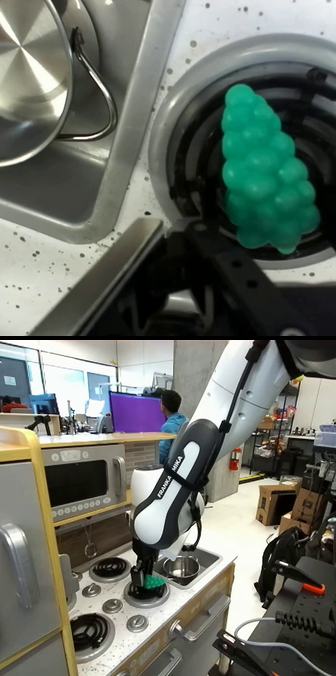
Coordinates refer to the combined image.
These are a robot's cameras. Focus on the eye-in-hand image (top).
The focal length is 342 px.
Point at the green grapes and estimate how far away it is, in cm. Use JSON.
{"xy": [258, 158], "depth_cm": 14.2}
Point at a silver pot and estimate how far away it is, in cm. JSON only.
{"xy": [15, 89], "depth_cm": 21.5}
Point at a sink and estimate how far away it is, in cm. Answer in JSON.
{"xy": [122, 160], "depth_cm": 19.5}
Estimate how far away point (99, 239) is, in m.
0.218
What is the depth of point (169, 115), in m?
0.175
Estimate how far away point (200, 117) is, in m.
0.172
